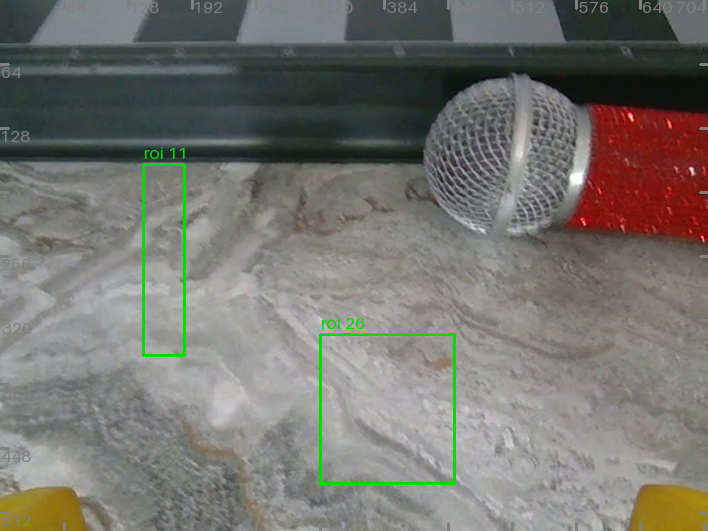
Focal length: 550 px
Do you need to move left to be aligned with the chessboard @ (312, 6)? Yes
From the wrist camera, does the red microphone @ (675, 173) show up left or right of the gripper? Right
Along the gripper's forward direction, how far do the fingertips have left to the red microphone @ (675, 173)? 99 mm
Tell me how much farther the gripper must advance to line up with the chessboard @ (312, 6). 178 mm
